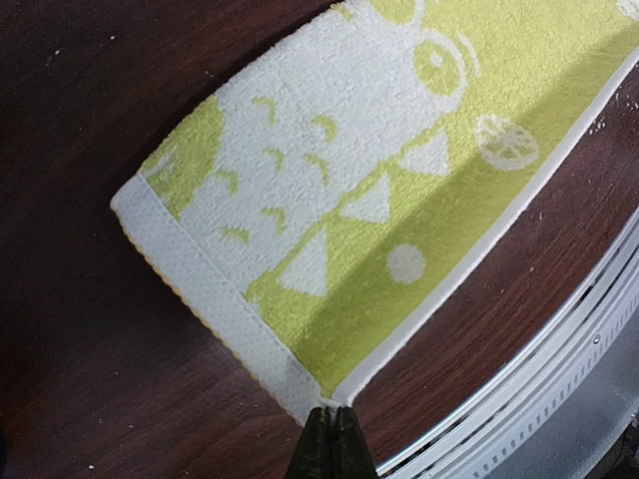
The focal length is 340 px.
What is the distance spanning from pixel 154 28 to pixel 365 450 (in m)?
0.153

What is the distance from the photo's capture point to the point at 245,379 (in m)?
0.145

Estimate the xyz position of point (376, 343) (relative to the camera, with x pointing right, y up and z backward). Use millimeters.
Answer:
(16, -32, -109)

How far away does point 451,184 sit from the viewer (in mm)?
139

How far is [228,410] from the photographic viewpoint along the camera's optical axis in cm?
14.6

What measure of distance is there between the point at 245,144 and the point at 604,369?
419 mm

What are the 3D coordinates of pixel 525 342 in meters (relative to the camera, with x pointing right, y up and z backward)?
(0.141, -0.066, -0.205)

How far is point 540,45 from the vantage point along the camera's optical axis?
142 mm

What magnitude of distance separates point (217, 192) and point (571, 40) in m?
0.230

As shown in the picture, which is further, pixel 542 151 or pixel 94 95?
pixel 542 151

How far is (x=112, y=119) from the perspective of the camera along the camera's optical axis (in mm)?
101

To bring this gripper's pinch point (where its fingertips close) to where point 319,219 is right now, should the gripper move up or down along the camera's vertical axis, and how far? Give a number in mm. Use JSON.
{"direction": "up", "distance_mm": 65}

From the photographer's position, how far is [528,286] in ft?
0.621

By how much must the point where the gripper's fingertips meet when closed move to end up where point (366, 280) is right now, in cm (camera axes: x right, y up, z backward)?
(1.4, 4.1, -3.6)

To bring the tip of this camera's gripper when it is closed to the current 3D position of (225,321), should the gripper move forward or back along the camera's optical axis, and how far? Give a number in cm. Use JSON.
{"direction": "forward", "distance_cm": 2.7}

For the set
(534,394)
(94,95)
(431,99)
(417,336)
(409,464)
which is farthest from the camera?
(534,394)

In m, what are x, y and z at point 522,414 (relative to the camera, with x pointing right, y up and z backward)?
(0.166, -0.141, -0.230)

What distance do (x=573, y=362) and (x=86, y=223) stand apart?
0.363m

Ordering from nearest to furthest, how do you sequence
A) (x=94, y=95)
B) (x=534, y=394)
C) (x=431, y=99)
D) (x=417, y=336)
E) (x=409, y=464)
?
(x=94, y=95)
(x=431, y=99)
(x=417, y=336)
(x=409, y=464)
(x=534, y=394)

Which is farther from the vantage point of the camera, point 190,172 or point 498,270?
point 498,270

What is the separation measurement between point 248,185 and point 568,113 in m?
0.166

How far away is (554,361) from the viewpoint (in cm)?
22.5

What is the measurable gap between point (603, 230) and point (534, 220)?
104 mm

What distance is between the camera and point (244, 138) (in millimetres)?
114

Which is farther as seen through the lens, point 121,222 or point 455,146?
point 455,146

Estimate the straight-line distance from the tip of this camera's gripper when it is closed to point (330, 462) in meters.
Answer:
0.025

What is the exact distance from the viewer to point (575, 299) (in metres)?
0.215
